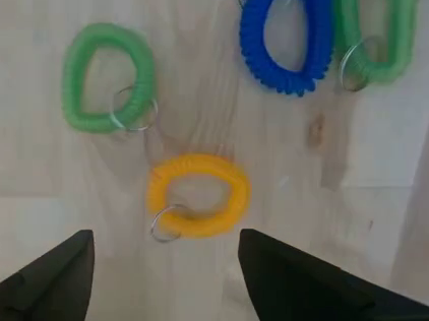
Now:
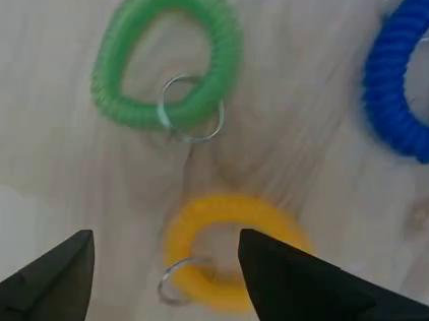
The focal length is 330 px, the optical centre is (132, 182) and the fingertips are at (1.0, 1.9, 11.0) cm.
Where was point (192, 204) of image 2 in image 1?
[155, 170]
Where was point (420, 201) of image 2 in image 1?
[312, 121]
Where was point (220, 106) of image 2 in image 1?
[153, 100]
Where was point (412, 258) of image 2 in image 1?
[321, 161]
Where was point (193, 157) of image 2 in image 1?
[148, 139]
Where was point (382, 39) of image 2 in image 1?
[243, 20]
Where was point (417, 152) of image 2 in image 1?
[293, 91]
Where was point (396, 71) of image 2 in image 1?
[258, 41]
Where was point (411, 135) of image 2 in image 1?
[283, 81]
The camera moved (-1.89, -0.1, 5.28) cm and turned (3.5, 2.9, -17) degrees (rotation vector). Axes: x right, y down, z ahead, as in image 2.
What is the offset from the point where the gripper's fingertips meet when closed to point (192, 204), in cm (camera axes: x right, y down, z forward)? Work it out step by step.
Same point in image 1: (155, 170)
Lens distortion: small
With the camera's turn undone = (155, 170) rotated by (-3.5, -2.9, 17) degrees = (138, 195)
Disparity in x = 138 − 192 = -54 px
Pixels from centre = 138 − 132 = 6 px
Depth = (focal length × move right − pixels from centre × move ahead) / disparity = (330 × (-1.89) − 6 × 5.28) / (-54) = (-623.7 − 31.68) / (-54) = -655.38 / (-54) = 12.1 cm
Right of the camera = (x − centre x) × depth / focal length = (192 − 132) × 12.1 / 330 = 2.2 cm
Down from the camera = (y − centre y) × depth / focal length = (204 − 182) × 12.1 / 330 = 0.8 cm
Offset = (right, down, depth) − fingertips = (2.2, 0.8, 12.1) − (1.0, 1.9, 11.0) = (1.2, -1.1, 1.1) cm
Between the fingers? maybe
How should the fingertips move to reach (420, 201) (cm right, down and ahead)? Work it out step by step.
Same point in image 1: (312, 121)
Lens distortion: small
With the camera's turn undone = (312, 121) rotated by (-3.5, -2.9, 17) degrees = (297, 194)
Disparity in x = 297 − 420 = -123 px
Pixels from centre = 297 − 132 = 165 px
Depth = (focal length × move right − pixels from centre × move ahead) / disparity = (330 × (-1.89) − 165 × 5.28) / (-123) = (-623.7 − 871.2) / (-123) = -1494.9 / (-123) = 12.2 cm
Right of the camera ≈ 10.8 cm
Down from the camera ≈ 0.7 cm
Offset = (right, down, depth) − fingertips = (10.8, 0.7, 12.2) − (1.0, 1.9, 11.0) = (9.8, -1.2, 1.2) cm
Between the fingers? no
